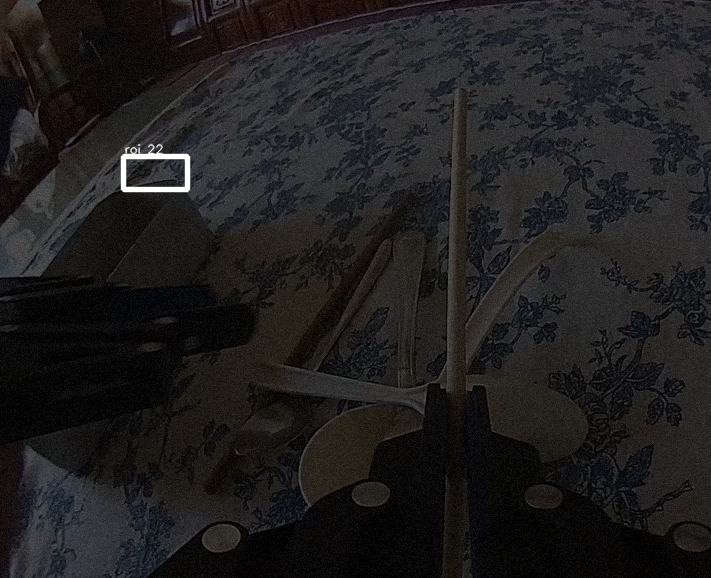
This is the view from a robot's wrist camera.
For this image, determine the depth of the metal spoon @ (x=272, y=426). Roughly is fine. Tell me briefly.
Roughly 9 inches.
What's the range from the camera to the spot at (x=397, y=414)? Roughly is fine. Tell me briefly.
Roughly 7 inches.
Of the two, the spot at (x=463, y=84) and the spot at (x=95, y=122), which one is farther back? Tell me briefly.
Looks like the spot at (x=95, y=122).
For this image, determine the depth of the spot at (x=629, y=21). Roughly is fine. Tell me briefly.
That's 16 inches.
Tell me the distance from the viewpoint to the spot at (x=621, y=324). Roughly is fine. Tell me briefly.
Close to 7 inches.
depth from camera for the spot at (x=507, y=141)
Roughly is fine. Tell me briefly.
Estimated at 12 inches.
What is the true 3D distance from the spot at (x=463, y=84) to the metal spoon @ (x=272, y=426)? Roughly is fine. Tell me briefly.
approx 13 inches
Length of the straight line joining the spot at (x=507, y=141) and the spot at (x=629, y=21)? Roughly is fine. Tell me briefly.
Roughly 12 inches in a straight line.
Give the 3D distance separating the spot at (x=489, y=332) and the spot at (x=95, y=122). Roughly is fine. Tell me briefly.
Roughly 73 inches.
